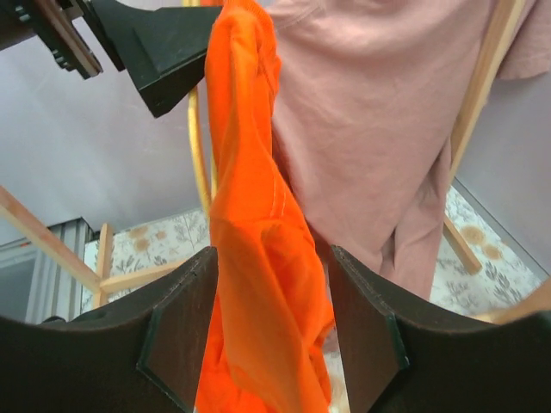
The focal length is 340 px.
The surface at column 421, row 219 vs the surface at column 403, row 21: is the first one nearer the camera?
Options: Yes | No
No
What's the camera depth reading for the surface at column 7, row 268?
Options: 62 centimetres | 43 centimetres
62 centimetres
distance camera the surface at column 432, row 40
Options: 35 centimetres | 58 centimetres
35 centimetres
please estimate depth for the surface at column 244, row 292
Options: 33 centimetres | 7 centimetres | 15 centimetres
15 centimetres
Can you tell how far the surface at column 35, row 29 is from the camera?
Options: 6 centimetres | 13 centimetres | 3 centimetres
13 centimetres
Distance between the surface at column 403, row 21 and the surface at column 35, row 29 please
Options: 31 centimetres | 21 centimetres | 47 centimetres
31 centimetres
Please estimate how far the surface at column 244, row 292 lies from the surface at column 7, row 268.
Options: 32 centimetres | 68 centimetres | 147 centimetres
68 centimetres
